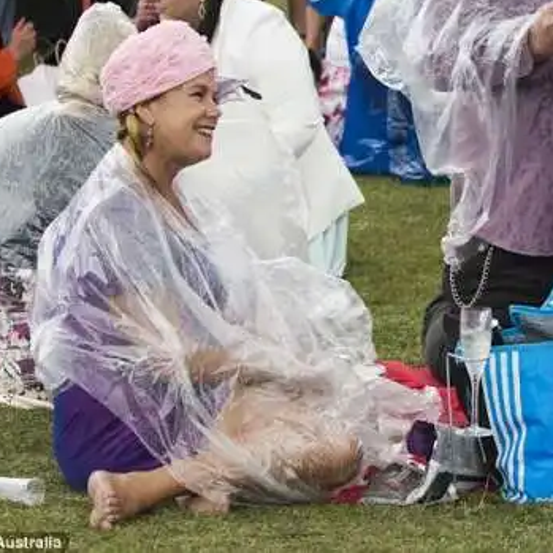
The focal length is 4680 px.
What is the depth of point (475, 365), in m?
9.89
